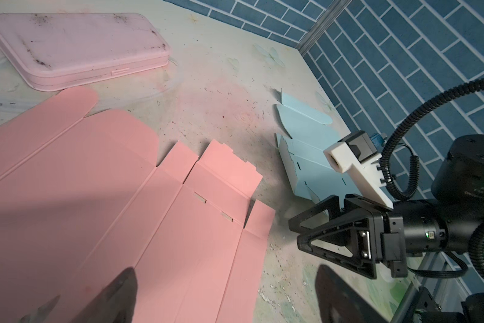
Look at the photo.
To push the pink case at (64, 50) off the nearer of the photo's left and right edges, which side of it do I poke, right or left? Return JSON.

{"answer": "right"}

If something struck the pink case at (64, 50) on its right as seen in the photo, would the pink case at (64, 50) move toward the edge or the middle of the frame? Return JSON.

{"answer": "the edge"}

